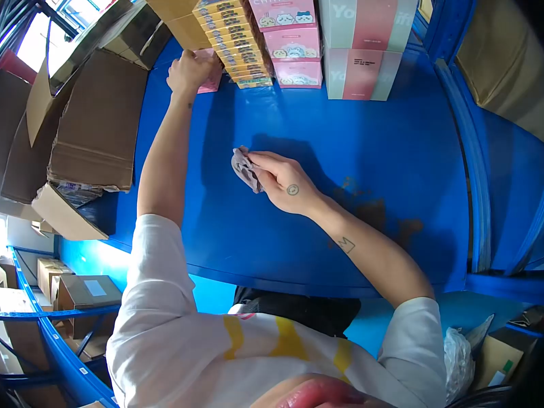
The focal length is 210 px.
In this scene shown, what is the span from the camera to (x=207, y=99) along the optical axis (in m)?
0.442

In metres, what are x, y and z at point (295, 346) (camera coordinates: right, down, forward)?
(0.044, 0.242, 0.296)

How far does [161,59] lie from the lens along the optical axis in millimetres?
543

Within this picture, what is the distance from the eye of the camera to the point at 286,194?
299mm

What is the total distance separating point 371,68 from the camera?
0.269 m

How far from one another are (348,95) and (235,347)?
460mm

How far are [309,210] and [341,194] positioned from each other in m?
0.085

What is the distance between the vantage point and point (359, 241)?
0.276m

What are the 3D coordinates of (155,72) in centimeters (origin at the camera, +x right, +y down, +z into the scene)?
(-39.1, -44.5, 52.9)

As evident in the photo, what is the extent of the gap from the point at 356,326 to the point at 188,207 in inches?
22.87

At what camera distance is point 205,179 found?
0.403 meters

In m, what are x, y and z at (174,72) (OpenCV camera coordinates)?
(-0.187, -0.255, 0.315)

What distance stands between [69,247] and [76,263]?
23.3 cm

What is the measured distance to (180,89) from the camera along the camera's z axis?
30.5 centimetres

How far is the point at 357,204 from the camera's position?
336mm

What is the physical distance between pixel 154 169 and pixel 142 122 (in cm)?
36.5

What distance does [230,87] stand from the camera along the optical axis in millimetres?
429
